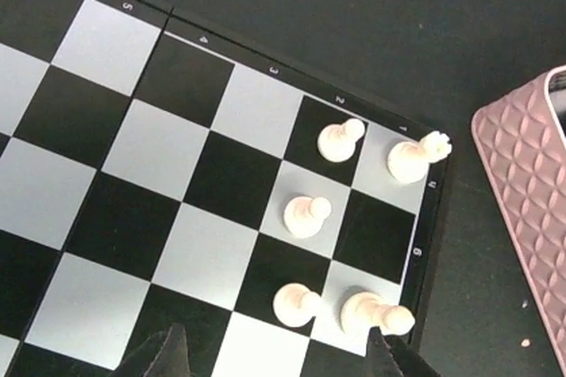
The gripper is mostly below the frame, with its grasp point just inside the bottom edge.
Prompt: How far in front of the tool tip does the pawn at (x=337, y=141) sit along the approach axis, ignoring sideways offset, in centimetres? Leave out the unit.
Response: 12.8

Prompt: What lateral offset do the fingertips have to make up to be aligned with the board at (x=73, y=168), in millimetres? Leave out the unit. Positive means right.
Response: -75

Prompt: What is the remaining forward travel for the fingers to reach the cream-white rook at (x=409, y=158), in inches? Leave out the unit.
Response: 5.2

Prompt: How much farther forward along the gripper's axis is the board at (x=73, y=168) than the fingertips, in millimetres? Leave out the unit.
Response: 101

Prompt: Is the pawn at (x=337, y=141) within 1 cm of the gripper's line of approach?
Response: nope

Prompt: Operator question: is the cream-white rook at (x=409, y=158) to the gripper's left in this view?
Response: nope

